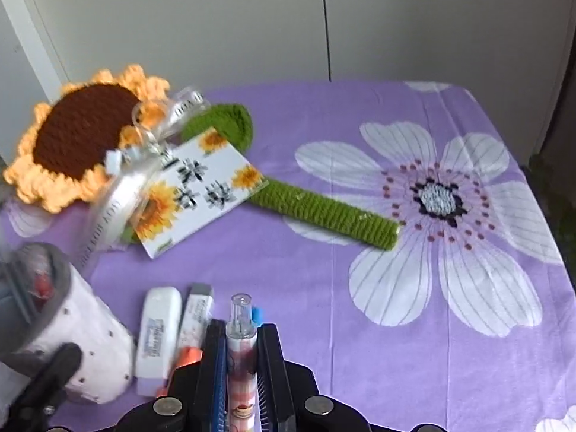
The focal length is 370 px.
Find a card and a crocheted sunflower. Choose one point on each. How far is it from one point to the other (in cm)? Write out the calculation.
Card: pixel (207, 178), depth ≈ 29.6 cm
Crocheted sunflower: pixel (56, 170), depth ≈ 33.1 cm
Offset in the image plane ≈ 15.9 cm
Depth offset = 33.1 - 29.6 = 3.5 cm
Total distance = √(offset in the image plane² + depth offset²) = √(15.9² + 3.5²) = 16.3 cm
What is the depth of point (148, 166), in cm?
28.5
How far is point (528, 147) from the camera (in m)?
0.649
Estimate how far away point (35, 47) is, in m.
0.556
